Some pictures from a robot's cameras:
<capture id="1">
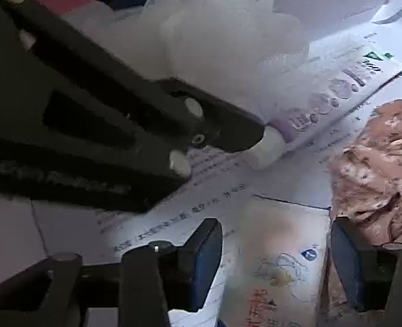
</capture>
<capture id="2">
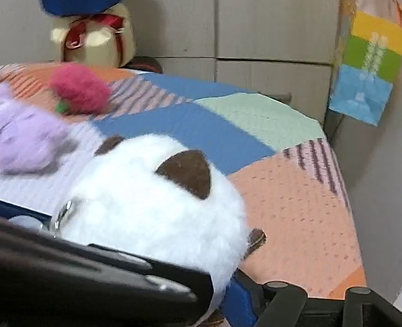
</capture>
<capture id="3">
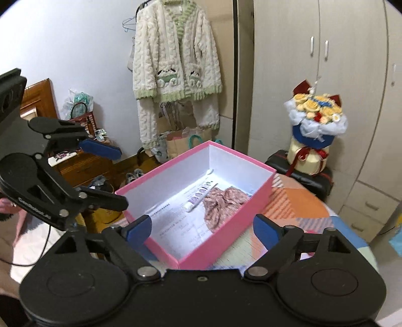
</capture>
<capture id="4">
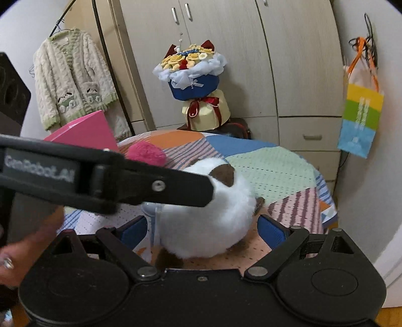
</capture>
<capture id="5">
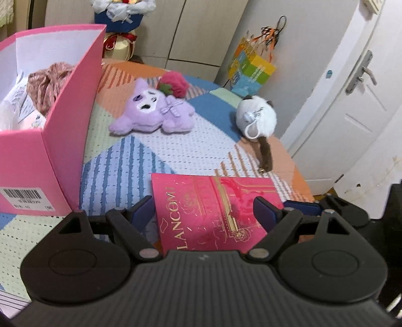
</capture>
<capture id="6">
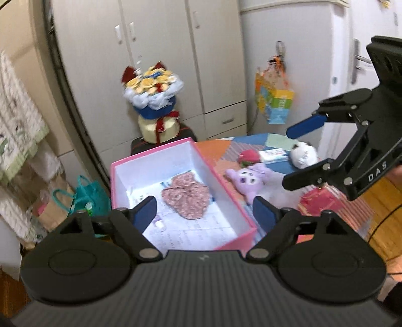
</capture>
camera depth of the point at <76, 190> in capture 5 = 0.15 meters.
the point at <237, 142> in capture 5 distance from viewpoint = 0.32 meters.
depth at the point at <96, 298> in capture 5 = 0.03 meters.
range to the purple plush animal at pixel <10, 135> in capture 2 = 0.24 meters.
